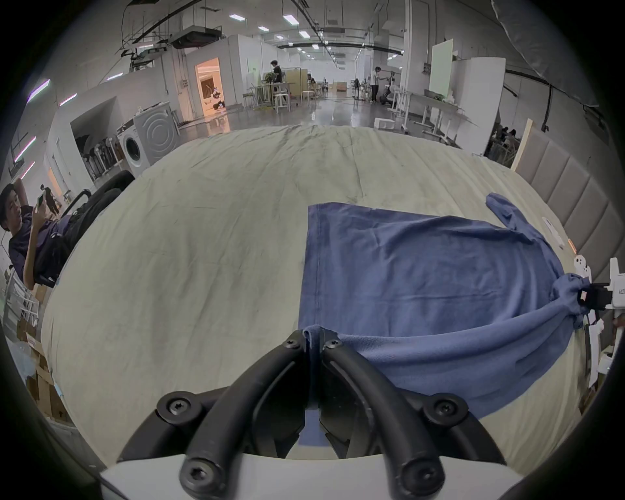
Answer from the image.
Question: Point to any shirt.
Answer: 422,270

